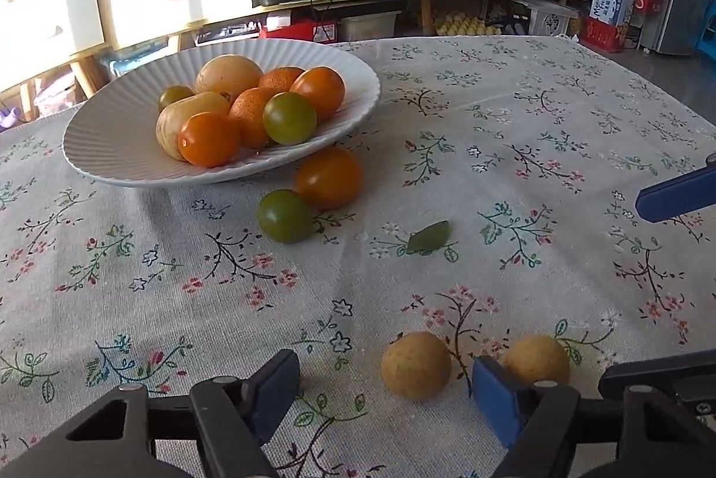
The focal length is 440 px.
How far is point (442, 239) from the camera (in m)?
0.22
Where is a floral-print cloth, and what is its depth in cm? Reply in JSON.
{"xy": [72, 286], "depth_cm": 17.5}
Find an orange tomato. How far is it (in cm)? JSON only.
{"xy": [209, 139], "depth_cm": 20.7}
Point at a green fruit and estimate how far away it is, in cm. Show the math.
Location: (283, 218)
Edge pixels: (266, 194), (300, 240)
Size in the image = sqrt((300 - 266)^2 + (240 - 194)^2) = 57 px
Real size ≈ 2.8 cm
Distance from the camera = focal length * real size / size in the image = 440 * 2.8 / 57 = 21.6 cm
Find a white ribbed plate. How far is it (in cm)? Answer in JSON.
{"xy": [111, 144], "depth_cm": 22.7}
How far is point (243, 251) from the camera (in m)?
0.20
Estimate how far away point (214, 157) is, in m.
0.21
